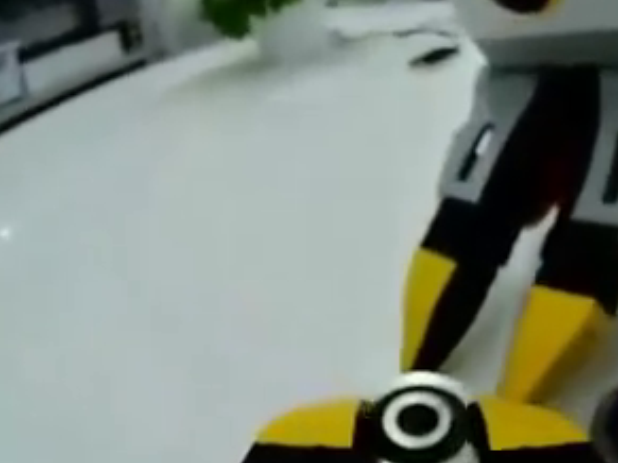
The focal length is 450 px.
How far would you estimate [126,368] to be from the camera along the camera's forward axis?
7.49 inches

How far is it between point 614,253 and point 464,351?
0.07m

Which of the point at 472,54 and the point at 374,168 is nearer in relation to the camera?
the point at 374,168

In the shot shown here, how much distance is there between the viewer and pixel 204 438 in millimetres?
153

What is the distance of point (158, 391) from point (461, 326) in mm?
126

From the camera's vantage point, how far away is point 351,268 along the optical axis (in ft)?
0.74

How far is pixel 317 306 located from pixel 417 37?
759 mm

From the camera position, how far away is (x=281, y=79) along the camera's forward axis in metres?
0.65

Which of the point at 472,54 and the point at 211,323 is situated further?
the point at 472,54

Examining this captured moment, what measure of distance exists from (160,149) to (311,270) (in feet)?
0.97

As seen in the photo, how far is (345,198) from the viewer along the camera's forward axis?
290 mm

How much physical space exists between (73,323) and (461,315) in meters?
0.20

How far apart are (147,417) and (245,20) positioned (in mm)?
698

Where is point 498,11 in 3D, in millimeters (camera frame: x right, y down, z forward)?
(59, -72, 125)

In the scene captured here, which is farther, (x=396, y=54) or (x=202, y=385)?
(x=396, y=54)

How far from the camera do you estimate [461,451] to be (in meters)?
0.11

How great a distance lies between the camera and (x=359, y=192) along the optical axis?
0.960 ft

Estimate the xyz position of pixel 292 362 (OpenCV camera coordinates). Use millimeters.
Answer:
(-8, 53, 179)

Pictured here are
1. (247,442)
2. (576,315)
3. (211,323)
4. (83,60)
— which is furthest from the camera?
(83,60)

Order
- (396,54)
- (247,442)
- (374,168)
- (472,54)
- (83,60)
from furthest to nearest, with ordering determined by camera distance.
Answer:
(83,60), (396,54), (472,54), (374,168), (247,442)

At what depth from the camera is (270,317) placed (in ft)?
0.67

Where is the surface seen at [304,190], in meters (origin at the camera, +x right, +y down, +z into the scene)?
(-0.003, -0.028, 0.310)

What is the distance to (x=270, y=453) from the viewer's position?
81 mm
